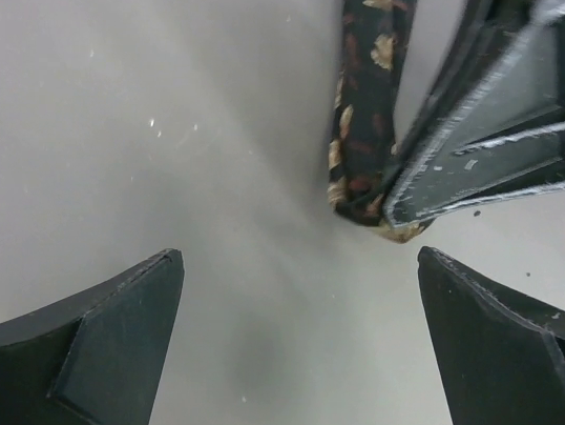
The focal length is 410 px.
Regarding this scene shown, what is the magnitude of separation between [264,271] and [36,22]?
164mm

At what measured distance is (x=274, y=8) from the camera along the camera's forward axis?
9.24 inches

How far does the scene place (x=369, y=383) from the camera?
0.670 ft

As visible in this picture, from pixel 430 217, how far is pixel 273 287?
8.3 cm

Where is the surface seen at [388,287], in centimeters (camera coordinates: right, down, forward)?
(5.6, 4.0, 21.7)

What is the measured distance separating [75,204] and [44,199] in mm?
13

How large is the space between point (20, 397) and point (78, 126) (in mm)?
156

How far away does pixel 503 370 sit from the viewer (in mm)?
86

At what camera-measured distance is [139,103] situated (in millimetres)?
204

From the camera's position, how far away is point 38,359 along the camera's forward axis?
0.071 m

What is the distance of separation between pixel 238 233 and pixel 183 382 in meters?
0.072

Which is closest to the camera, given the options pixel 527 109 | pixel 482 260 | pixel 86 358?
pixel 86 358

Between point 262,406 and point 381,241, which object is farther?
point 381,241

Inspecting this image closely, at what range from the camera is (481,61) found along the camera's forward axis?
13.2 cm

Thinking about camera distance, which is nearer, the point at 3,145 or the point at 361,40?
the point at 3,145

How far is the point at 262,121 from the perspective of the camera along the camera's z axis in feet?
0.718

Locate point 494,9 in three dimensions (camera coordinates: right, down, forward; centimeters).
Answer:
(7.0, -6.7, 13.1)

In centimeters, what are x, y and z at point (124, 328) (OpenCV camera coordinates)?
(-3.9, 2.9, 10.4)

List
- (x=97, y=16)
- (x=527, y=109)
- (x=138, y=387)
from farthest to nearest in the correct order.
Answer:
(x=97, y=16) → (x=527, y=109) → (x=138, y=387)

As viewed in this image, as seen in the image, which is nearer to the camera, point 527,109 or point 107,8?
point 527,109

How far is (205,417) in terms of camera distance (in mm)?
184

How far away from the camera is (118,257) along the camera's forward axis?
18.8 cm

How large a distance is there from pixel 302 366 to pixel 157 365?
9.1cm
